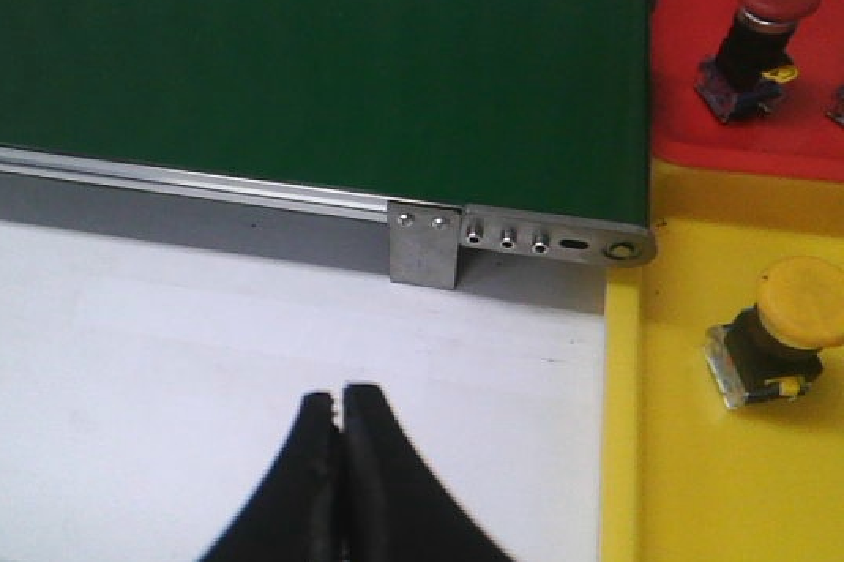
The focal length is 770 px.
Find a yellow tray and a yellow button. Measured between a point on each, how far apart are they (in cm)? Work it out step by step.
Yellow tray: pixel (723, 501), depth ≈ 32.7 cm
Yellow button: pixel (800, 291), depth ≈ 29.3 cm
Offset in the image plane ≈ 9.1 cm
Depth offset = 32.7 - 29.3 = 3.4 cm
Total distance = sqrt(offset in the image plane^2 + depth offset^2) = sqrt(9.1^2 + 3.4^2) = 9.7 cm
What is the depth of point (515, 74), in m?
0.374
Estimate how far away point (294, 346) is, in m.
0.384
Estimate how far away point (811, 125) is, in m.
0.425
